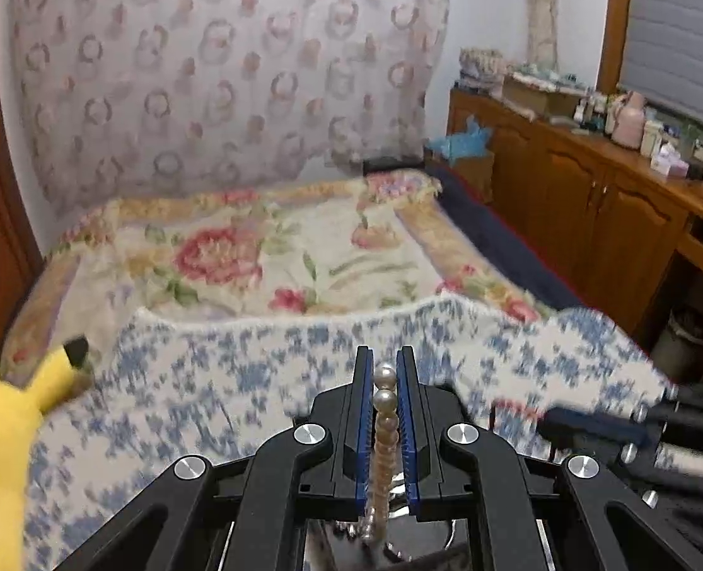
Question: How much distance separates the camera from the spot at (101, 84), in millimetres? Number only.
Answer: 1402

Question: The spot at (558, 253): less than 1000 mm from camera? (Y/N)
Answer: N

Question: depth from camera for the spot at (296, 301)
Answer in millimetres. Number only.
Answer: 883

